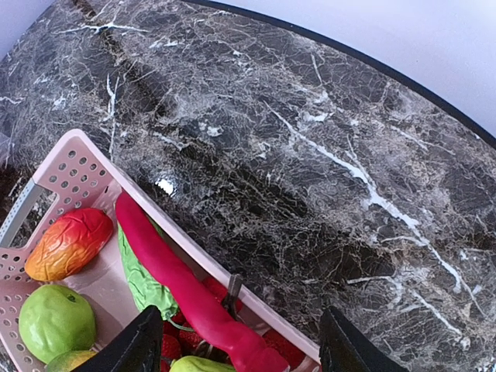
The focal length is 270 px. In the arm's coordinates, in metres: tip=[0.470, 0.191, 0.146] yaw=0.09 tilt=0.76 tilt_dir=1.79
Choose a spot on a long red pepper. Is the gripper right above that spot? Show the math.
Long red pepper: at (250, 356)
Where the gripper would land: (252, 304)
Gap right in the image: about 0.001 m
Gap up in the image: about -0.022 m
Image right, in the arm's axes = (cos(yaw), sin(yaw)) = (cos(0.09), sin(0.09)) = (0.996, 0.090)
Image up, in the arm's axes = (-sin(yaw), cos(yaw)) = (-0.090, 0.996)
Move = gap right * image right + gap up * image up = 0.001 * (0.996, 0.090) + (-0.022) * (-0.090, 0.996) = (0.003, -0.022) m
Goal = tip + move = (0.470, 0.191) + (0.003, -0.022) = (0.473, 0.169) m
Distance to move = sqrt(0.003^2 + (-0.022)^2) = 0.022 m
Lined up (within 0.02 m)? 0.022 >= 0.02, so no
